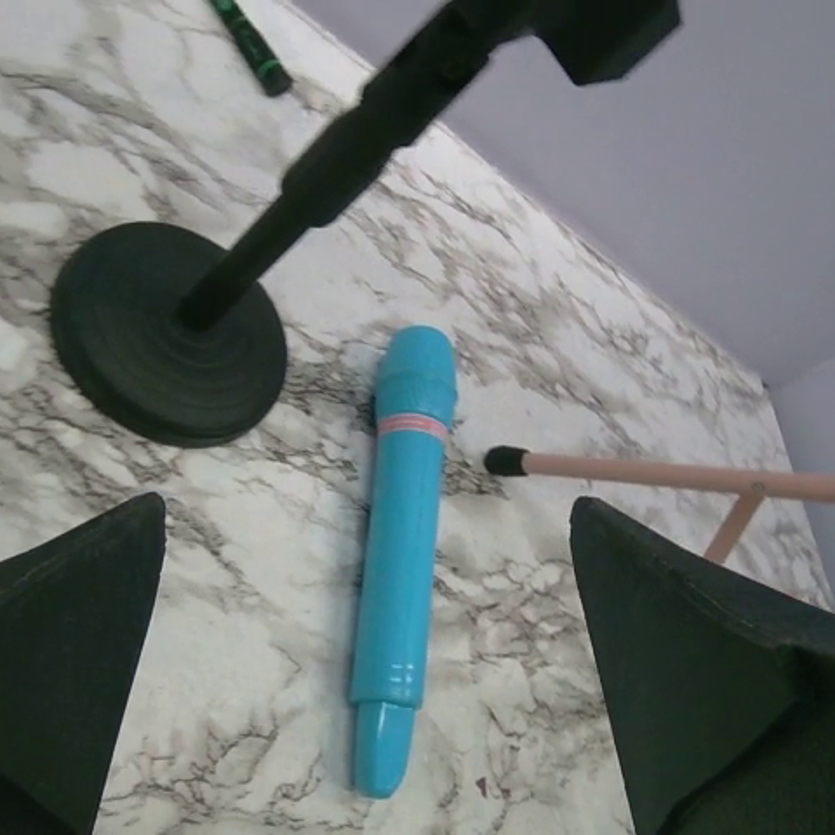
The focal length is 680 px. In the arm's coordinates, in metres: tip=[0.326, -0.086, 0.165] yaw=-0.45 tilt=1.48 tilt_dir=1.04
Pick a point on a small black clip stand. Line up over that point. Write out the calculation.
Small black clip stand: pixel (166, 322)
Where the gripper would land: (108, 650)
Gap right in the picture ≈ -0.014 m, after correcting for the viewing angle (in raw pixels, the point is right of the landing spot)
Gap up in the picture ≈ 0.132 m
Picture right, in the arm's axes = (cos(yaw), sin(yaw)) = (cos(-0.45), sin(-0.45)) = (0.900, -0.435)
Picture up, in the arm's axes = (-sin(yaw), cos(yaw)) = (0.435, 0.900)
Move = gap right * picture right + gap up * picture up = -0.014 * (0.900, -0.435) + 0.132 * (0.435, 0.900) = (0.045, 0.125) m
Target = tip + move = (0.326, -0.086) + (0.045, 0.125) = (0.371, 0.039) m
Length of the move = sqrt(0.045^2 + 0.125^2) = 0.133 m
Lined up before the move (within 0.02 m)? 0.133 >= 0.02, so no
